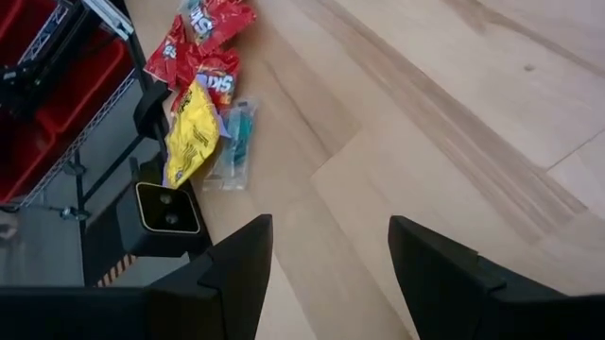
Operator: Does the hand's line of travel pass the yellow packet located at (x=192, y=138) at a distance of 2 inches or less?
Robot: No
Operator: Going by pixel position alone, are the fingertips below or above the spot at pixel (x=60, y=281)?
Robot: Above
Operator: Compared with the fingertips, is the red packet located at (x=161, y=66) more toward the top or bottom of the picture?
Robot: Top
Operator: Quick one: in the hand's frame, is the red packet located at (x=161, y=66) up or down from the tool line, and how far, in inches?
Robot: Up: 1.9 inches
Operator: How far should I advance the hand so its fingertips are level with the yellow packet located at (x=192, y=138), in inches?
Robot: 5.2 inches
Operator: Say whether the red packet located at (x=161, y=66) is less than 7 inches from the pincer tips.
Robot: No
